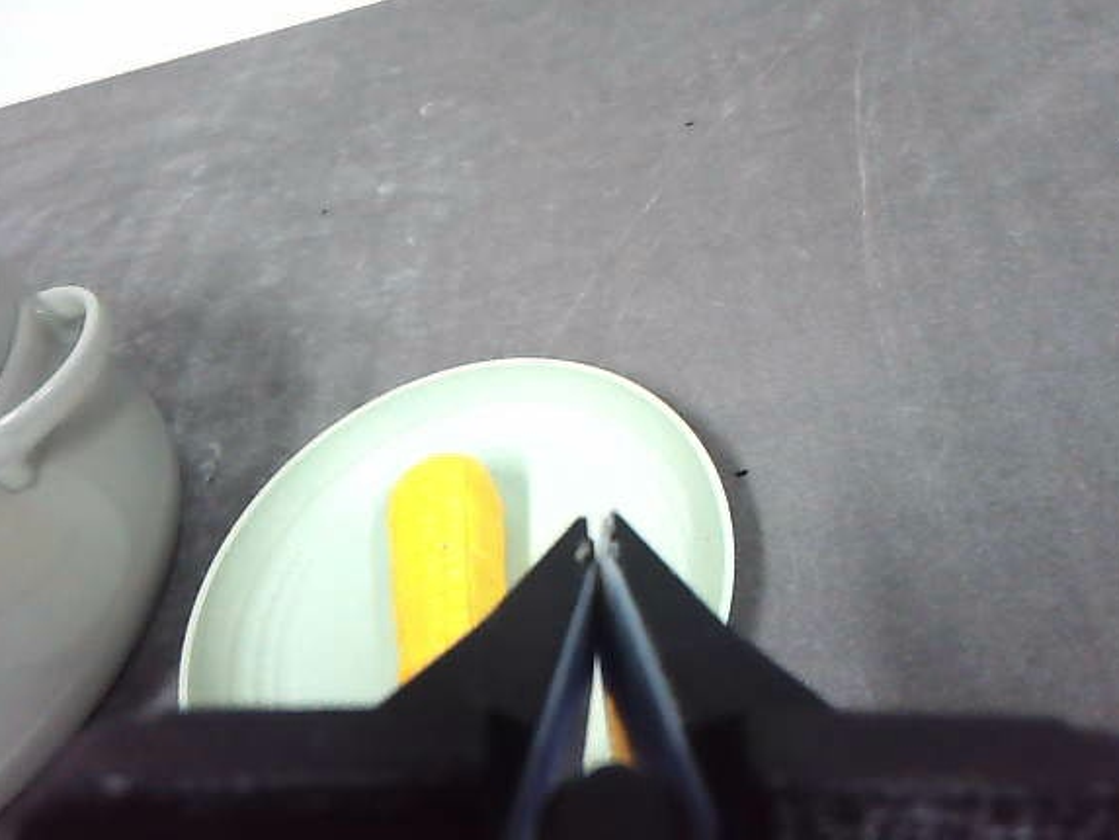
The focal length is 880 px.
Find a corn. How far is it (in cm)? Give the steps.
Pixel: (444, 557)
Endpoints: (389, 570), (506, 564)
Size in pixels = √((506 − 389)² + (570 − 564)²) = 117 px
Physical size ≈ 4.1 cm
Depth = focal length × physical size ÷ size in pixels = 880 × 4.1 ÷ 117 = 30.8 cm
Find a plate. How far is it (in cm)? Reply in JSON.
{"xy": [645, 432], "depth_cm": 34.2}
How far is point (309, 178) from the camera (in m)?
0.572
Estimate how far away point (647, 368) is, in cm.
38.8
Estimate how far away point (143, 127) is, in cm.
68.8
